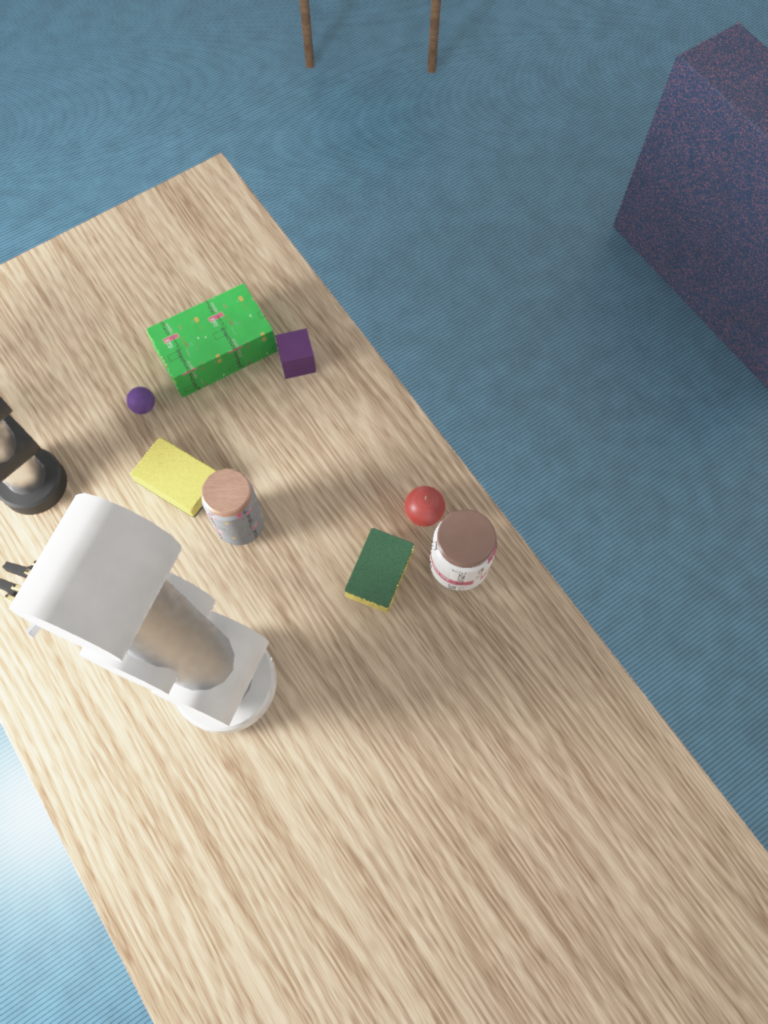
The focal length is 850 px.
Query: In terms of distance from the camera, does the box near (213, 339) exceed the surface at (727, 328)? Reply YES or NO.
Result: NO.
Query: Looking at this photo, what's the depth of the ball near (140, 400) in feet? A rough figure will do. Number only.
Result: 4
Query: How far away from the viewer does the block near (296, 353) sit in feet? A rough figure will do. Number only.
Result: 4
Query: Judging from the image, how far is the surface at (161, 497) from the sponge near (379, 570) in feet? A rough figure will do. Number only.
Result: 1
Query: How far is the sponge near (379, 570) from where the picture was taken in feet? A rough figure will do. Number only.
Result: 4
